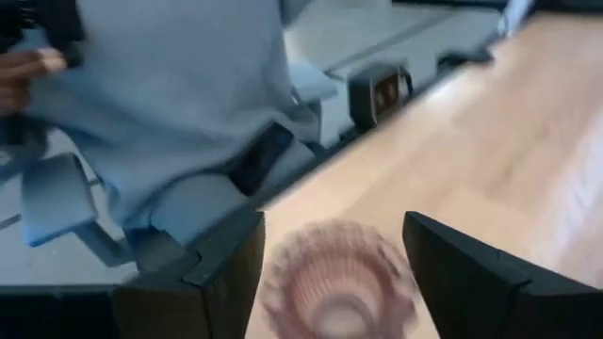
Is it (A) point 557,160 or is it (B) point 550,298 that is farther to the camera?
(A) point 557,160

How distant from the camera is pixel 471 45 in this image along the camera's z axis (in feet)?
1.487

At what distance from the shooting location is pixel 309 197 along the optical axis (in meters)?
0.239

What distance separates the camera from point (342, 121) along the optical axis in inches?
12.36

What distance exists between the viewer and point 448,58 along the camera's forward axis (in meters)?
0.408

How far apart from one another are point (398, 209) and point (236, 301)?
0.164m

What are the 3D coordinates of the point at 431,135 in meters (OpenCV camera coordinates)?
(0.119, -0.034, 0.280)

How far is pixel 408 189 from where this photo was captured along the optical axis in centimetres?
23.1

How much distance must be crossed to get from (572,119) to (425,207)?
0.610 feet

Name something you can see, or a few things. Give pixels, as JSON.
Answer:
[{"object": "holder", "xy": [335, 277]}]

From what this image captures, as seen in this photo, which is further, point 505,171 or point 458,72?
point 458,72

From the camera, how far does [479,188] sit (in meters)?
0.223

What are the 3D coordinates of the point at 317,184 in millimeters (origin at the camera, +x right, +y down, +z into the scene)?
(12, 10, 249)

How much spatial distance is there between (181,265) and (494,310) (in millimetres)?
67

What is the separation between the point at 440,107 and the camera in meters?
0.318

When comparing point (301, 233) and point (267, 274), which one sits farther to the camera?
point (301, 233)

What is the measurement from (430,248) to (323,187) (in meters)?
0.160

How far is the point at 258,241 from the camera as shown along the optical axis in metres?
0.096
